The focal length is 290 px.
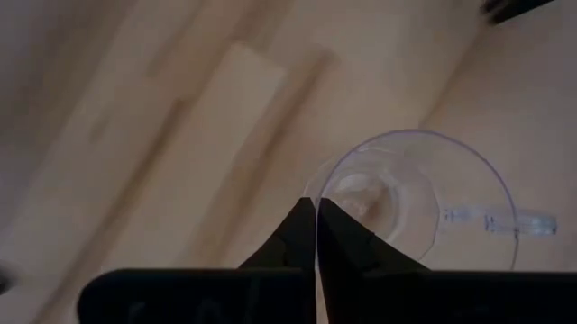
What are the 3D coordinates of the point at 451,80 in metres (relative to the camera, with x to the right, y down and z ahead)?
(0.107, -0.056, 0.192)

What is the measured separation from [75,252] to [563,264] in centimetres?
33.7

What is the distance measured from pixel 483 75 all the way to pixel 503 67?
0.014 m

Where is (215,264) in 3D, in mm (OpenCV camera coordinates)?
(-52, 68, 201)

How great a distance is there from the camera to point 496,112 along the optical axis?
0.635 feet

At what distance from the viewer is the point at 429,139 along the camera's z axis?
0.196 metres

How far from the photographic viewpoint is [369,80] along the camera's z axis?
193mm

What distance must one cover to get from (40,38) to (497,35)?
0.303 metres

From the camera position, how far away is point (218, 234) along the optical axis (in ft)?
0.654

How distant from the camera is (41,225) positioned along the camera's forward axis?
0.200m

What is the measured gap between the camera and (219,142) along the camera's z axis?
19.6 centimetres

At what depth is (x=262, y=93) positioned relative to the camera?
0.194m

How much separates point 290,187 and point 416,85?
4.25 inches

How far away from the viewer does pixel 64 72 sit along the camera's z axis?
194 millimetres
